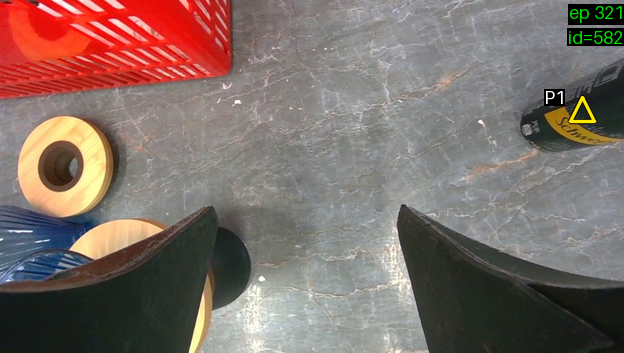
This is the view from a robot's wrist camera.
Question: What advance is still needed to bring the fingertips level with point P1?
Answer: 102 mm

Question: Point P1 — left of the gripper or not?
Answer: nope

